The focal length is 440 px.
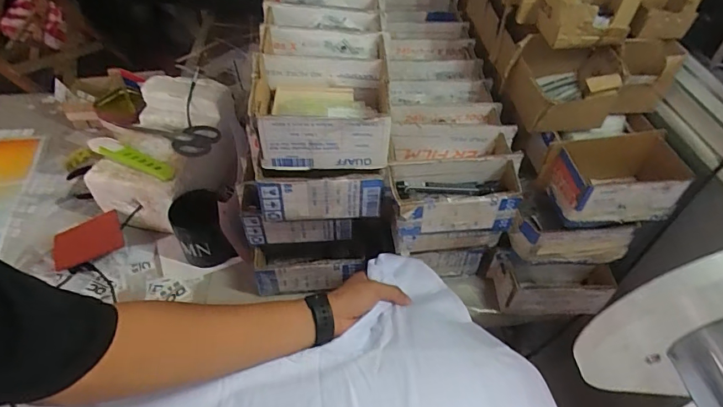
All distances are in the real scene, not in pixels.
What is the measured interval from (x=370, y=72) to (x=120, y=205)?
46.8cm

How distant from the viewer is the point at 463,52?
30.05 inches

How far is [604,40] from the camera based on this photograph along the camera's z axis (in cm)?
53.1

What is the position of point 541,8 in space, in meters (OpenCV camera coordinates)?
(0.240, -0.259, 0.553)

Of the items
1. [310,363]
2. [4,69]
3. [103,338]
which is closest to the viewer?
[103,338]

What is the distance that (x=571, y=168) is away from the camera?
540 millimetres

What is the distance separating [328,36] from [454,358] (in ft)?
1.475

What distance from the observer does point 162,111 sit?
31.78 inches

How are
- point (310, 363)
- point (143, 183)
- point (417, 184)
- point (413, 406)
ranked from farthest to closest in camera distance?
point (143, 183), point (417, 184), point (310, 363), point (413, 406)

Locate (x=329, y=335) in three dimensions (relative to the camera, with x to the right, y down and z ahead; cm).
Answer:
(-3.5, 15.0, 50.4)

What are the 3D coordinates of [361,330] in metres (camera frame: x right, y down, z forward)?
(0.002, 0.149, 0.518)

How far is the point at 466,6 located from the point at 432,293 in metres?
0.570

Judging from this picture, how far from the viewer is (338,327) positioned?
0.515m

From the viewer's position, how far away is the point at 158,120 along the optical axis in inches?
32.10

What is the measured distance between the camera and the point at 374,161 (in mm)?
534

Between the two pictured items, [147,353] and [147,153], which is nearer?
[147,353]

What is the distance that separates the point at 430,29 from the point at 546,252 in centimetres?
47.5

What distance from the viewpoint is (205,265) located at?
28.15 inches

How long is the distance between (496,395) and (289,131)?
0.360 meters

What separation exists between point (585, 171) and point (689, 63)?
21.9 centimetres

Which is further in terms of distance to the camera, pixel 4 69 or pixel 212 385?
pixel 4 69

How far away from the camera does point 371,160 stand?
0.531 meters

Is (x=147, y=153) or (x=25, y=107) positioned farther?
(x=25, y=107)
